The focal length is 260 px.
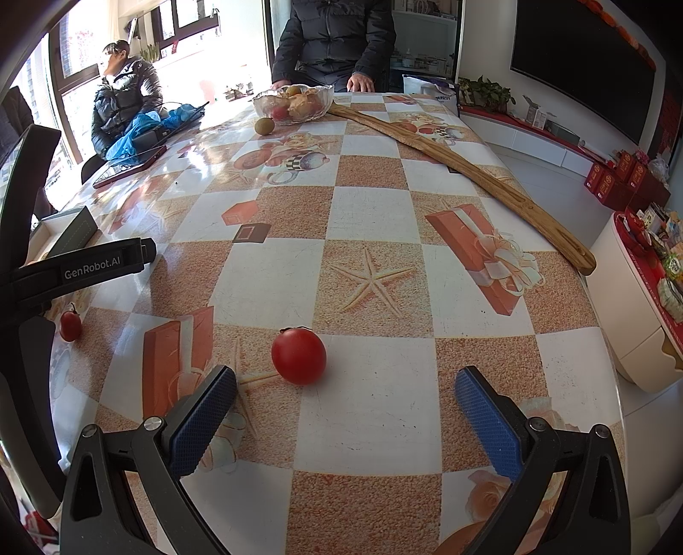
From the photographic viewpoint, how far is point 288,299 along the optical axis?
0.139m

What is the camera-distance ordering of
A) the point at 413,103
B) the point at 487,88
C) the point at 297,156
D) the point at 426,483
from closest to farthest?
the point at 426,483 < the point at 297,156 < the point at 413,103 < the point at 487,88

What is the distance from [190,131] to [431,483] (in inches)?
22.73

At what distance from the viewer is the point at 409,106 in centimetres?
37.0

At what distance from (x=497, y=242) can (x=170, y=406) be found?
22.6 centimetres

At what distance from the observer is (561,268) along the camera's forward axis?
5.66 inches

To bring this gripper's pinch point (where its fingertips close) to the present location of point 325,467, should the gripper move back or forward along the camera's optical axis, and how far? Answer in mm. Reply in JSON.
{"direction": "back", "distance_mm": 40}

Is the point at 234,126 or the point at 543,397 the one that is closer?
the point at 543,397

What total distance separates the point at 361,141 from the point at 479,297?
22.7cm

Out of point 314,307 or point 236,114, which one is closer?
point 314,307

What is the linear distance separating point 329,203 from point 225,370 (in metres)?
0.140

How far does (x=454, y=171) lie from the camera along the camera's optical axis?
223mm

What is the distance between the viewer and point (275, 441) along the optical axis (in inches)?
3.77

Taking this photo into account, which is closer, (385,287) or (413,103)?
(385,287)

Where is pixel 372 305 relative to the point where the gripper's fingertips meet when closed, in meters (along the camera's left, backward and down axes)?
(-0.013, -0.007, -0.029)

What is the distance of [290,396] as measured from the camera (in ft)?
0.355

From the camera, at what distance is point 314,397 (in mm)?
108

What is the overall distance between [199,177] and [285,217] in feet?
0.474

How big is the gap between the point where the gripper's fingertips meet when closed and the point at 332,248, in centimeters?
7.1

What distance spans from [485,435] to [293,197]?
0.198 m

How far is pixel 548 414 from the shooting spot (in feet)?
0.302

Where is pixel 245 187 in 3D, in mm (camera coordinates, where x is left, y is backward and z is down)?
(88, -210, -93)

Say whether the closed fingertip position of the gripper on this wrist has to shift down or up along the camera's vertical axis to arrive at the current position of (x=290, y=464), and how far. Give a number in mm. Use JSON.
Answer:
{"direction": "down", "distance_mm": 34}

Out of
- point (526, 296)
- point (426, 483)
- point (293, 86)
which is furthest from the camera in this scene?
point (293, 86)

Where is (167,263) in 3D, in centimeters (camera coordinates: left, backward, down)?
(12.7, -15.8, -2.0)

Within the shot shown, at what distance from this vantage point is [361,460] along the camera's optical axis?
0.091m

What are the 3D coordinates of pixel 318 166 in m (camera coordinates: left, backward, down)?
(0.025, -0.229, -0.119)
